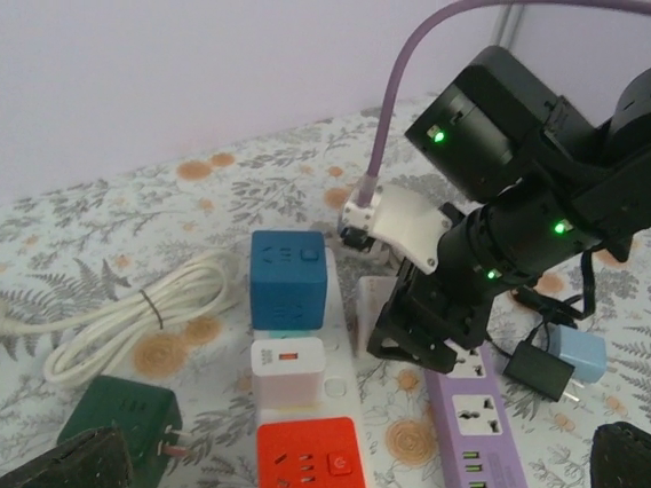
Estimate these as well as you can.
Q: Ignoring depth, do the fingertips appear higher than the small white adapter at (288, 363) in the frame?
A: no
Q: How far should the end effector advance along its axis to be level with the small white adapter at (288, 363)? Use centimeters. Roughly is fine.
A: 21 cm
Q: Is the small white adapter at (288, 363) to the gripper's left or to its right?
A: left
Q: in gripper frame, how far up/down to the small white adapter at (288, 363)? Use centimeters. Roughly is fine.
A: down by 13 cm
